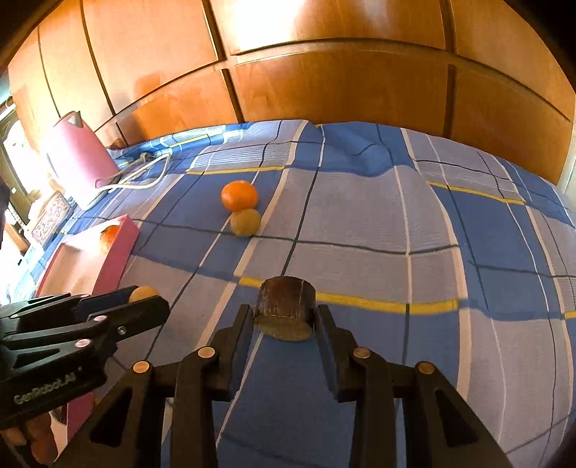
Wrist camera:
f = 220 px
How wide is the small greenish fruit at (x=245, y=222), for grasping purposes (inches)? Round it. 1 in
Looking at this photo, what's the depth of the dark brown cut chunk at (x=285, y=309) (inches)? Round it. 4 in
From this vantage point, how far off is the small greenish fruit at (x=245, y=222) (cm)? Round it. 19 cm
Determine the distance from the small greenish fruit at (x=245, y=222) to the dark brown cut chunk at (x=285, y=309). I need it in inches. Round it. 4 in
